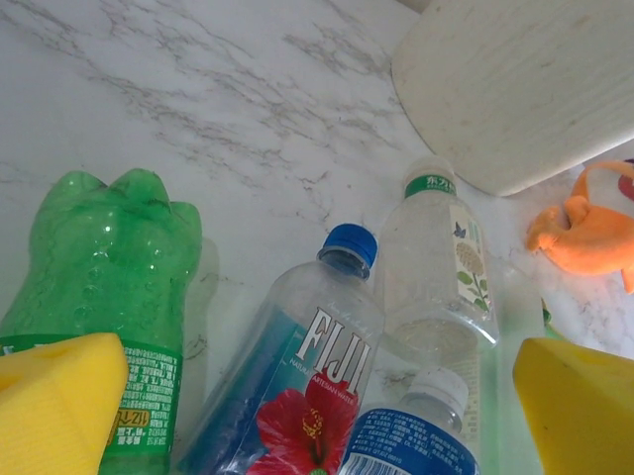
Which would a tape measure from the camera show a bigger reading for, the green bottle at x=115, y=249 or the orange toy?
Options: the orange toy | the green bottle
the orange toy
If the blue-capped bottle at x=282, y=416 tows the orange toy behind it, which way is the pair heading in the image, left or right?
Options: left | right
left
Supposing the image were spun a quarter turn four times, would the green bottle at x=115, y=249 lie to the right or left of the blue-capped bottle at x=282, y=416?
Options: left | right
left
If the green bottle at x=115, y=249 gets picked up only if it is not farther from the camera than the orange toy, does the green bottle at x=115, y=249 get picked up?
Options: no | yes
yes
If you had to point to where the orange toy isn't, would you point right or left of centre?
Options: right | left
left
